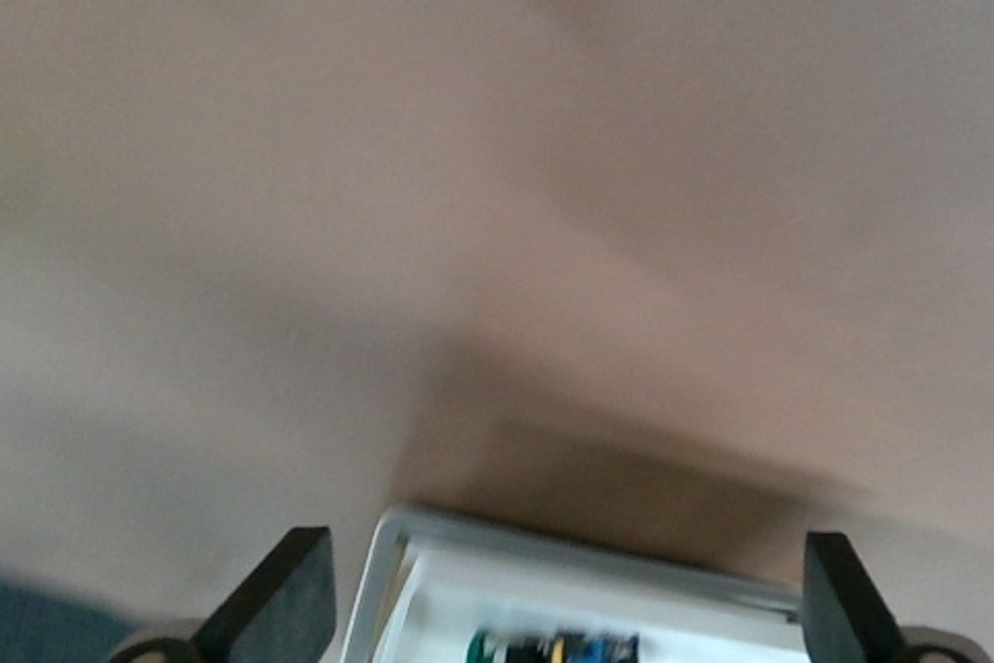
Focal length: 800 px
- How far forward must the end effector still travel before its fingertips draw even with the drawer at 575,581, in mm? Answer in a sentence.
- Only counting the approach direction, the drawer at 575,581 is forward of the fingertip plane by 306 millimeters.
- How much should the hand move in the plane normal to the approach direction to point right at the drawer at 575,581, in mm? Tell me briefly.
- Move 16 millimeters left and 153 millimeters down.
